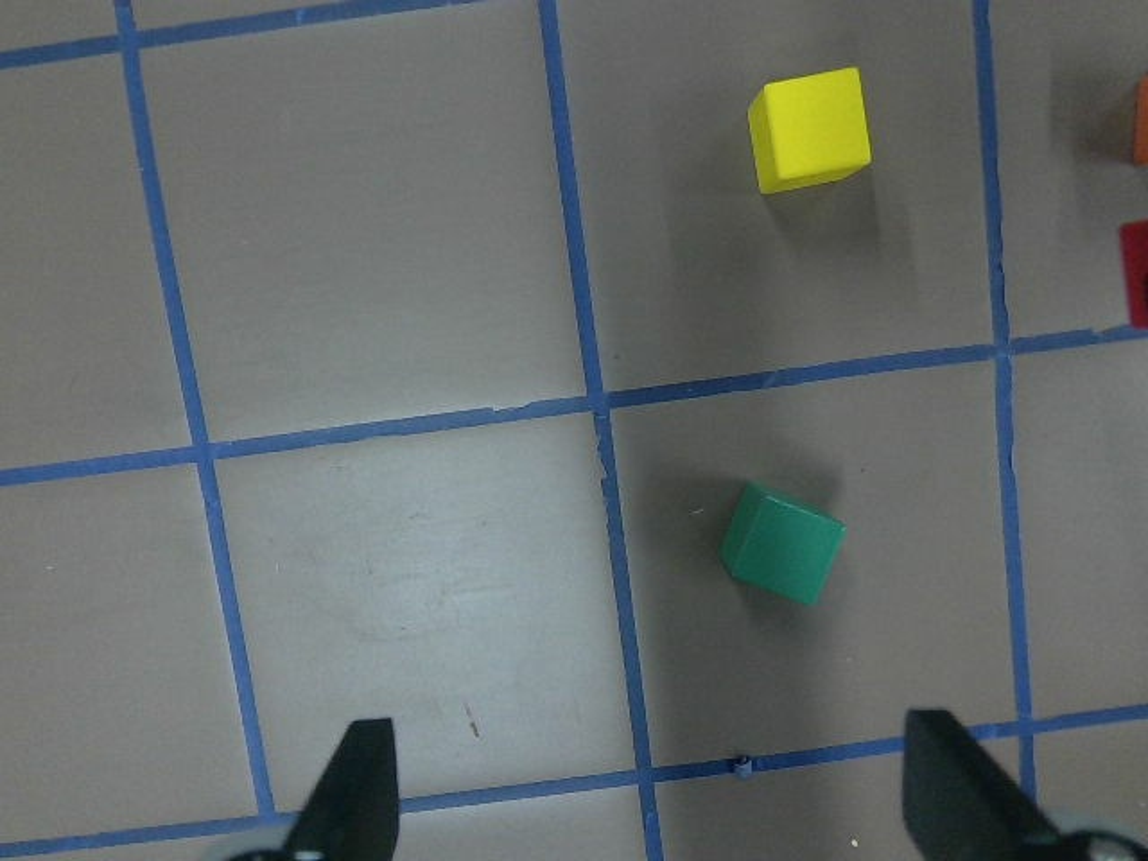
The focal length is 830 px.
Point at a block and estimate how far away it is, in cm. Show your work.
Location: (808, 121)
Endpoints: (752, 140), (865, 120)
Size in pixels = √((865 − 752)² + (140 − 120)²) = 115 px
True size ≈ 5.9 cm
Depth = focal length × true size ÷ size in pixels = 830 × 5.9 ÷ 115 = 42.6 cm
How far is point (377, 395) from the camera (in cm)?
49.4
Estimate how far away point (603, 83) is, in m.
0.473
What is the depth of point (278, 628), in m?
0.512
